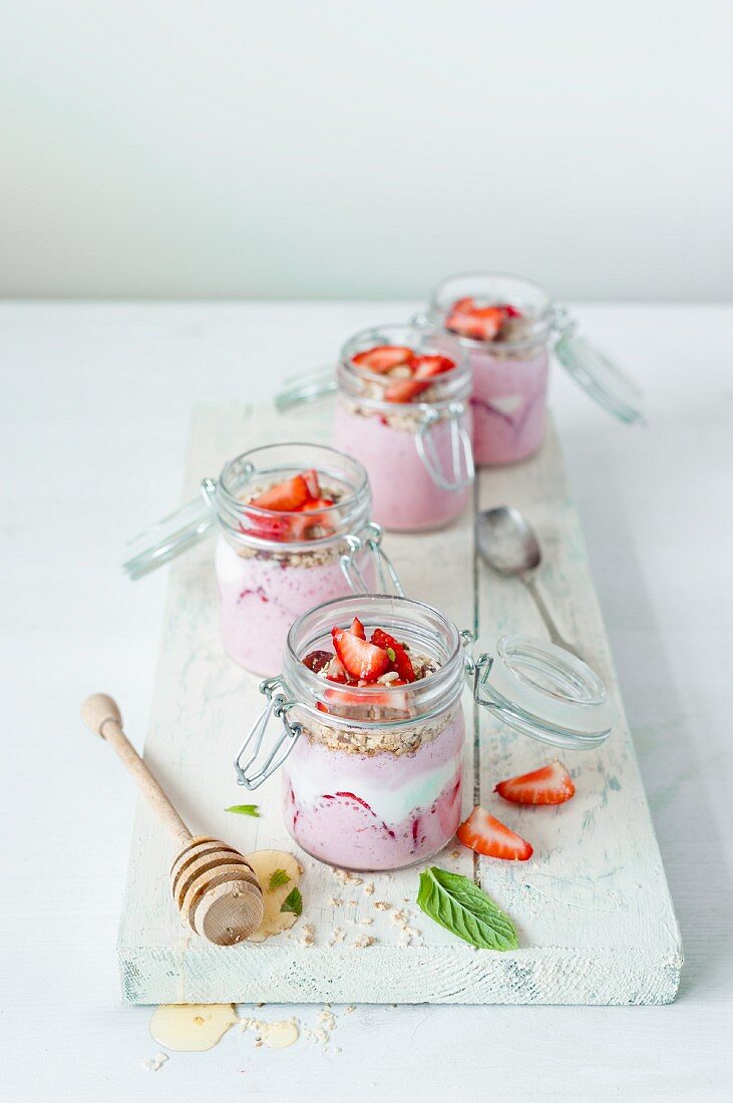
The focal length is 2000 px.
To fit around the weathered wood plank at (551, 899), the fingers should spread 249 mm.
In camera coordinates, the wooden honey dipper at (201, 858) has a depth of 852 mm.
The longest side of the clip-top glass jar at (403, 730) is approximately 159 mm.
